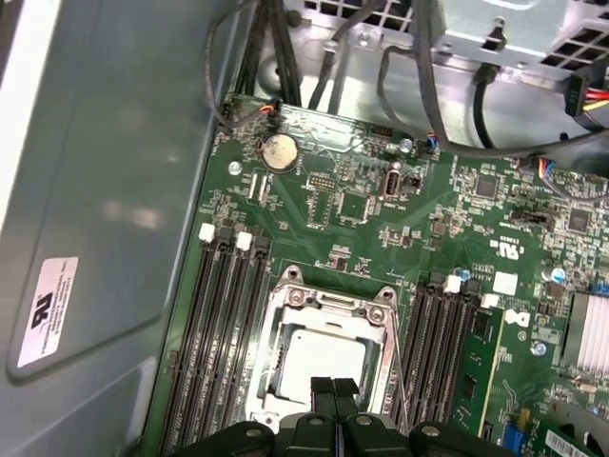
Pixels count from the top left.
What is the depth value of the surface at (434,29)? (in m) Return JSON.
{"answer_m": 0.148}
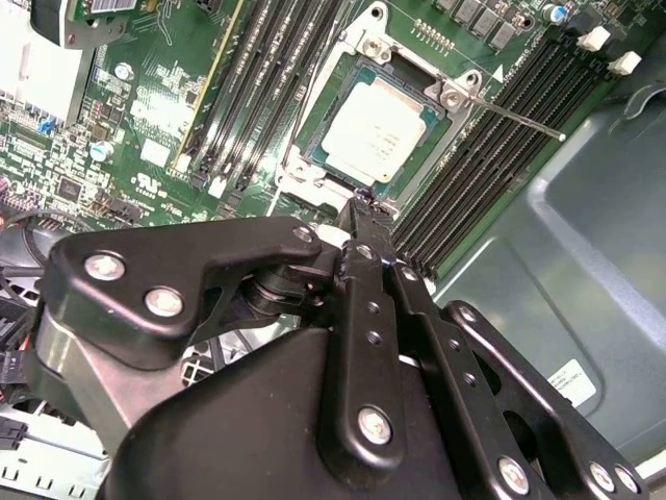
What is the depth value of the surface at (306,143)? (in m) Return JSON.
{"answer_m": 0.216}
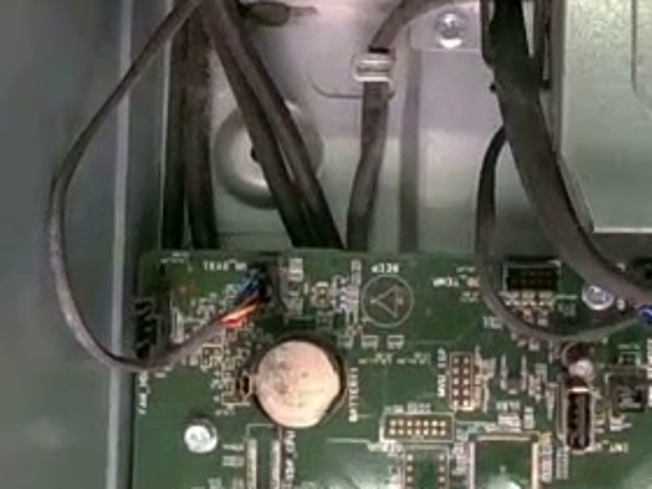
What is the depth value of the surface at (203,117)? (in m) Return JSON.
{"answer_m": 0.245}
